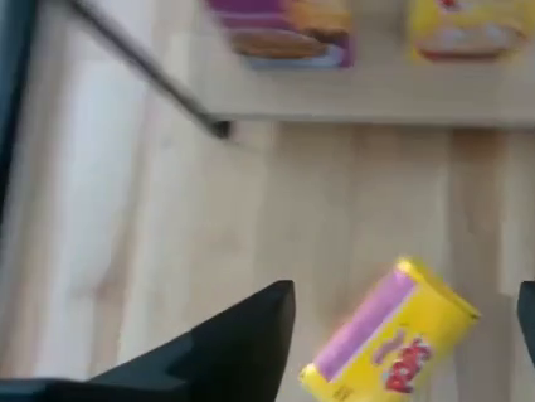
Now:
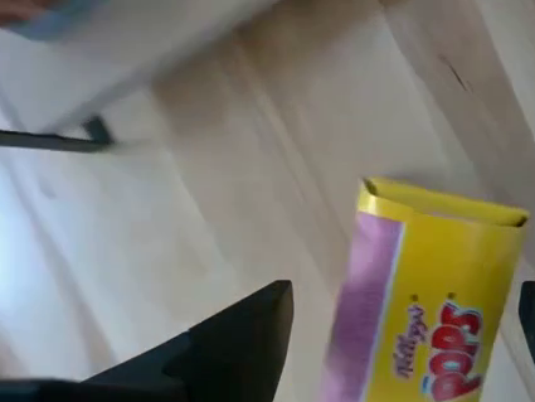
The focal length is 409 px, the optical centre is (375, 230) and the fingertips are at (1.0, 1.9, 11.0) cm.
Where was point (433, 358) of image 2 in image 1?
[396, 362]
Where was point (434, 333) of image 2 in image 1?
[403, 349]
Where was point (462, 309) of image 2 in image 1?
[424, 344]
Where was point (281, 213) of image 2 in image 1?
[313, 241]
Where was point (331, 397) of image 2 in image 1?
[327, 357]
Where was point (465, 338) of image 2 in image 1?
[417, 360]
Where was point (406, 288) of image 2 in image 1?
[402, 317]
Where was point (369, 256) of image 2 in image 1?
[391, 291]
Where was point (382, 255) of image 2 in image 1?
[398, 293]
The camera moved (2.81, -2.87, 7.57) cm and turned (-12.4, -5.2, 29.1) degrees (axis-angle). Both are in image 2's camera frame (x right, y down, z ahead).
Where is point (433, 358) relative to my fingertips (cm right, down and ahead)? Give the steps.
Match in image 1: (396, 362)
Lens distortion: small
With the camera's turn undone = (396, 362) rotated by (12.4, 5.2, -29.1) degrees = (469, 239)
Disparity in y = 239 − 358 = -119 px
Pixels from centre = 239 − 230 = 9 px
Depth = (focal length × move down − pixels from centre × move ahead) ÷ disparity = (409 × (-2.87) − 9 × 7.57) ÷ (-119) = (-1173.83 − 68.13) ÷ (-119) = -1241.96 ÷ (-119) = 10.4 cm
Right of the camera = (x − centre x) × depth ÷ focal length = (433 − 375) × 10.4 ÷ 409 = 1.5 cm
Down from the camera = (y − centre y) × depth ÷ focal length = (358 − 230) × 10.4 ÷ 409 = 3.3 cm
Offset = (right, down, depth) − fingertips = (1.5, 3.3, 10.4) − (1.0, 1.9, 11.0) = (0.5, 1.4, -0.6) cm
Between the fingers? maybe
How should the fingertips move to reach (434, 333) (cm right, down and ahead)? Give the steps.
Match in image 1: (403, 349)
Lens distortion: small
With the camera's turn undone = (403, 349) rotated by (12.4, 5.2, -29.1) degrees = (470, 225)
Disparity in y = 225 − 333 = -108 px
Pixels from centre = 225 − 230 = -5 px
Depth = (focal length × move down − pixels from centre × move ahead) ÷ disparity = (409 × (-2.87) − (-5) × 7.57) ÷ (-108) = (-1173.83 − (-37.85)) ÷ (-108) = -1135.98 ÷ (-108) = 10.5 cm
Right of the camera = (x − centre x) × depth ÷ focal length = (434 − 375) × 10.5 ÷ 409 = 1.5 cm
Down from the camera = (y − centre y) × depth ÷ focal length = (333 − 230) × 10.5 ÷ 409 = 2.6 cm
Offset = (right, down, depth) − fingertips = (1.5, 2.6, 10.5) − (1.0, 1.9, 11.0) = (0.5, 0.7, -0.5) cm
Between the fingers? yes
